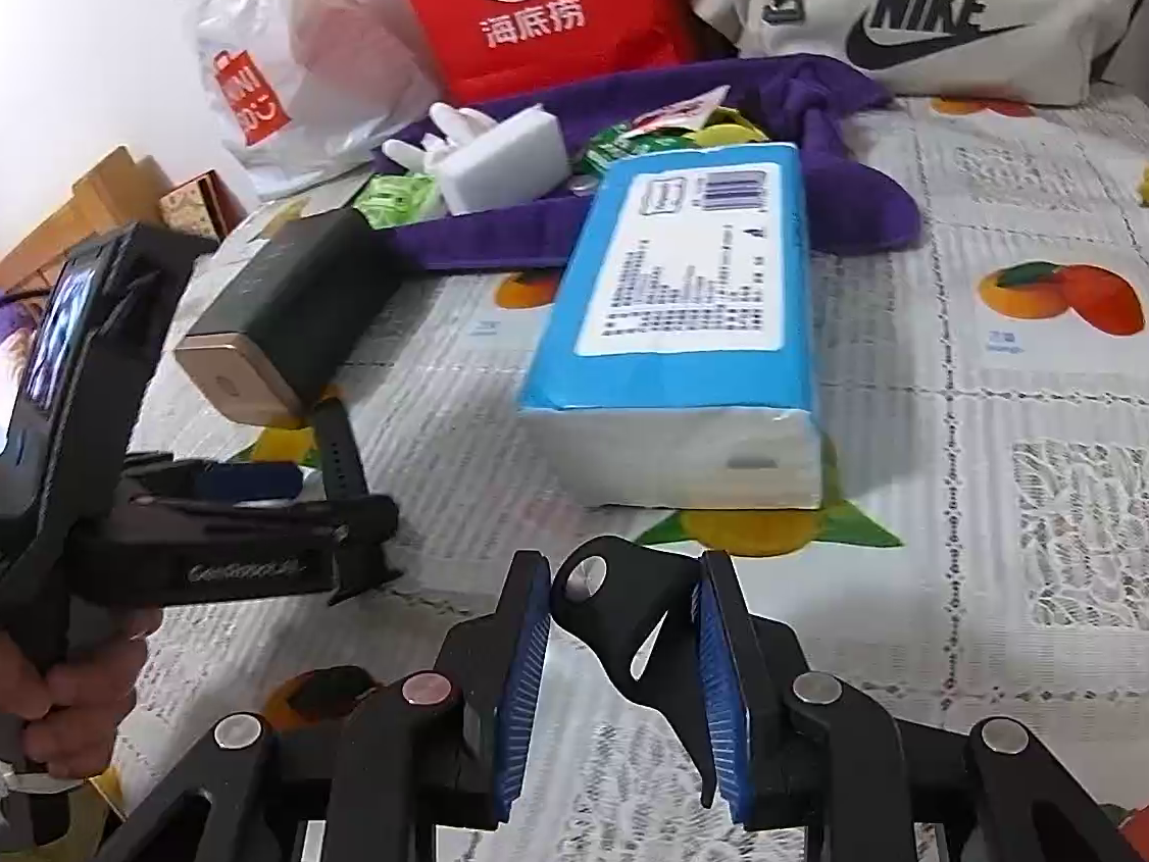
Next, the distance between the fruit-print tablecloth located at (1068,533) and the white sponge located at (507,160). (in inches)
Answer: 13.8 in.
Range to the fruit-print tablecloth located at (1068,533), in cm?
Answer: 16.6 cm.
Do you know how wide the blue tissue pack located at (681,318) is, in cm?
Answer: 8.6 cm.
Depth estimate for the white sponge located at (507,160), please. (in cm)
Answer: 36.0 cm.
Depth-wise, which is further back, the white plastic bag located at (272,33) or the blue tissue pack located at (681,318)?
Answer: The white plastic bag.
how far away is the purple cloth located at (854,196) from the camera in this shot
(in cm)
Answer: 28.1 cm.
